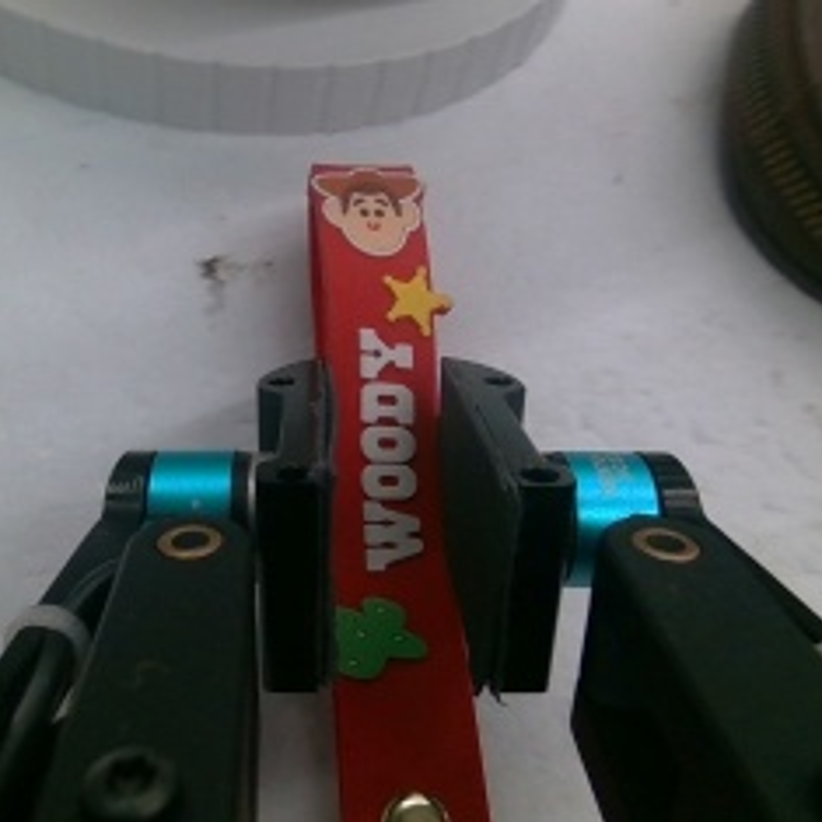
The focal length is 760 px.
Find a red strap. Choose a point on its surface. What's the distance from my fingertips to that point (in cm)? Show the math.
Where the fingertips would meet: at (383, 470), depth ~ 11.4 cm
Red strap: at (404, 683), depth ~ 8.6 cm
Ahead = object depth - fingertip depth = 8.6 - 11.4 = -2.8 cm
Right of the fingertips ~ 0.0 cm
Down from the fingertips ~ 2.2 cm
Distance = sqrt(ahead**2 + right**2 + down**2) = sqrt((-2.8)**2 + 0.0**2 + 2.2**2) = 3.6 cm
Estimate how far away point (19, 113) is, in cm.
13.9
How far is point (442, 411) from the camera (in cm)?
9.4
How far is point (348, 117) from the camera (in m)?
0.147
